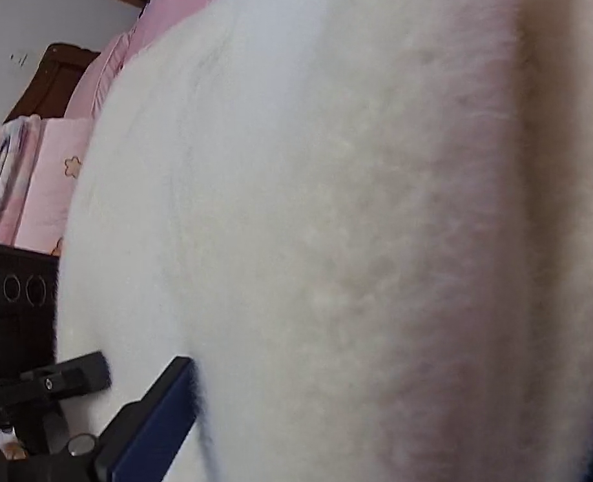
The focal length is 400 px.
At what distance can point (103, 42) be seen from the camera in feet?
6.21

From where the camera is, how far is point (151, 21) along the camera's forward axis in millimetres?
1076

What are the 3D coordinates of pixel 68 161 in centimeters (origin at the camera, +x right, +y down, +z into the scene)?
(-67.0, -22.4, 99.6)

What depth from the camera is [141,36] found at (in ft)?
3.80

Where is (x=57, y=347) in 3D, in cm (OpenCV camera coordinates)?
(-16.1, 6.7, 22.0)

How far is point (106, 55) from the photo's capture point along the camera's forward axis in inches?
55.21

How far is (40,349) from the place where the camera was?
206 mm

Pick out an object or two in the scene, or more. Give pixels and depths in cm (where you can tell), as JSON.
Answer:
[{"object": "white fluffy garment", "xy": [343, 253]}, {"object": "floral pillow", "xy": [46, 176], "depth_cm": 95.8}]

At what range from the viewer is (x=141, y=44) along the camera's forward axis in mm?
1075

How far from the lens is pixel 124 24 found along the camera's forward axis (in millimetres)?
1997

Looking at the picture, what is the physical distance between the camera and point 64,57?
1597 millimetres
